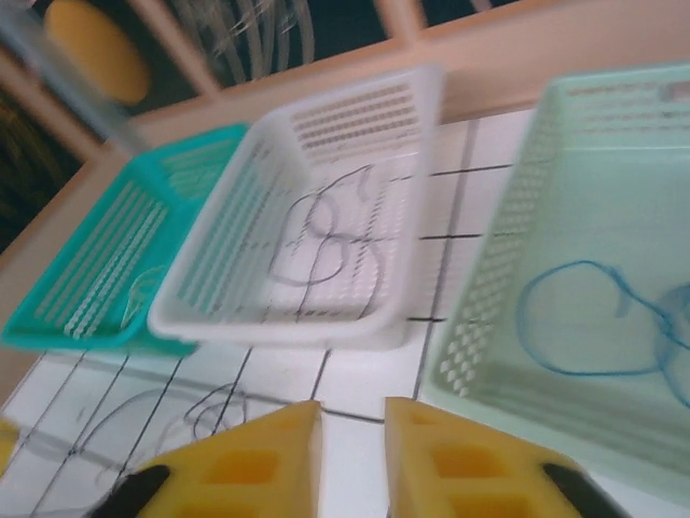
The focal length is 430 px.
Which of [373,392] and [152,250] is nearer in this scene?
[373,392]

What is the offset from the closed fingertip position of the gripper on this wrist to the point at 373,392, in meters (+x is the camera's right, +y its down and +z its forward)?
(0.024, 0.080, 0.285)

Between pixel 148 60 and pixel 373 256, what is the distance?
1.734 ft

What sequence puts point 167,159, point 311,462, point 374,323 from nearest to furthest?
1. point 311,462
2. point 374,323
3. point 167,159

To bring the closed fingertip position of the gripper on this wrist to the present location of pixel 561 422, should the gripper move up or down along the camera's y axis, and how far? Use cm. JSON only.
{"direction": "down", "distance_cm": 7.8}

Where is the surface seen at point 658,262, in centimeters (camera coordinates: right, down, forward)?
(25.1, -0.1, 33.7)

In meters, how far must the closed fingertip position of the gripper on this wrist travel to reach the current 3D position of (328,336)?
0.21

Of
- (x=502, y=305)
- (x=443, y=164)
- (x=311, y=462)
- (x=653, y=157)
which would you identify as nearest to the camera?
(x=311, y=462)

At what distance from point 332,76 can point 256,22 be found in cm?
12.5

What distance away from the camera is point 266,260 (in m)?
0.53

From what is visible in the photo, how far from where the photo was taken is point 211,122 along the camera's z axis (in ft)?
2.51

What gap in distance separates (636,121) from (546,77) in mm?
160

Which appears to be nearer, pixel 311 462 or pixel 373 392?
pixel 311 462

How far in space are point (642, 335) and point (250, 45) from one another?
1.947 feet

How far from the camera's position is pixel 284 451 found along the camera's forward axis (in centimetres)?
6.8

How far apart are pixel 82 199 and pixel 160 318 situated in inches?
20.81

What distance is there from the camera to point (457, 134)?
0.54 m

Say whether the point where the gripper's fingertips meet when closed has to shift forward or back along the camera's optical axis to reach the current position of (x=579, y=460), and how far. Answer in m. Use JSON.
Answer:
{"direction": "forward", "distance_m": 0.124}

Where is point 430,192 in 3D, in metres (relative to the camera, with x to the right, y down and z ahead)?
(0.101, -0.083, 0.500)

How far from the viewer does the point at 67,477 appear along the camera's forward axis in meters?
0.47

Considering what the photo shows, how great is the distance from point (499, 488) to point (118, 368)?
0.60 metres

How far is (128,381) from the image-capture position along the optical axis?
0.53 m

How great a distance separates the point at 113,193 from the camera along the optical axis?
0.66 m

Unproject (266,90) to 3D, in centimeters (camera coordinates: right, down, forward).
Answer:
(-12.3, -27.3, 66.8)

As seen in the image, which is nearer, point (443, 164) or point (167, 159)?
point (443, 164)

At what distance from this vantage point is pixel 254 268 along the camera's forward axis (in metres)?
0.52

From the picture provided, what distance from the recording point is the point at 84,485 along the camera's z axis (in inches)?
17.95
